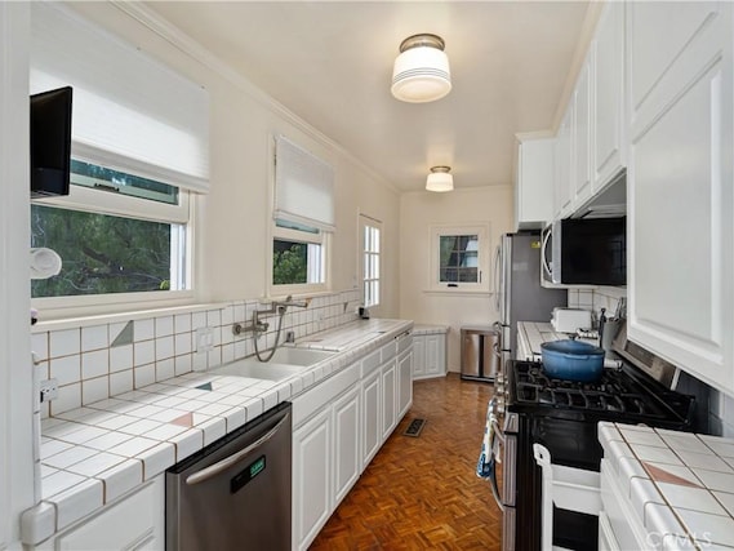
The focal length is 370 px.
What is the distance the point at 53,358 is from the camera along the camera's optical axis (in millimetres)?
1227

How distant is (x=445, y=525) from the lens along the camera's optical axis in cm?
200

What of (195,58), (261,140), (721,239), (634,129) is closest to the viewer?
(721,239)

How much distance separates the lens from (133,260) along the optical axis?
1615 millimetres

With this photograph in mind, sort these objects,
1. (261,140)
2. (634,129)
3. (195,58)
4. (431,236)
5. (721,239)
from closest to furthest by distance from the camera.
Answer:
(721,239)
(634,129)
(195,58)
(261,140)
(431,236)

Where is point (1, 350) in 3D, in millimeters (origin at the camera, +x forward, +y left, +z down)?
(696, 673, 138)

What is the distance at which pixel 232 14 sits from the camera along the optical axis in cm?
157

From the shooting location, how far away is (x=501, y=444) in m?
1.53

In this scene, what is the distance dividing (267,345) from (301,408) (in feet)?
2.44

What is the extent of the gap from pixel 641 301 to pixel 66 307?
184 cm

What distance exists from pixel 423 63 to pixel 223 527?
6.27 ft

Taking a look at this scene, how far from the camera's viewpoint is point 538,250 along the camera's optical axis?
3541 millimetres

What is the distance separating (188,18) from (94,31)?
40 centimetres

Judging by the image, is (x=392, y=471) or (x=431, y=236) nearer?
(x=392, y=471)

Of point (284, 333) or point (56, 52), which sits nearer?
point (56, 52)

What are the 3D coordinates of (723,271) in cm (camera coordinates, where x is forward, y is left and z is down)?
(61, -60, -1)

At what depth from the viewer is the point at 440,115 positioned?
2577mm

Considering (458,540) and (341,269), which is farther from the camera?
(341,269)

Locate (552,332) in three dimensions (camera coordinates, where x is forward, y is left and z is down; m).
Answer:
(2.93, -1.49, 0.45)

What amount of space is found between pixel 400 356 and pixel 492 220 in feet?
8.48

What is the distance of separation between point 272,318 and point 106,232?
1044 millimetres

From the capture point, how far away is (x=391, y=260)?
496 cm

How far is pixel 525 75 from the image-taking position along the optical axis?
2017 millimetres
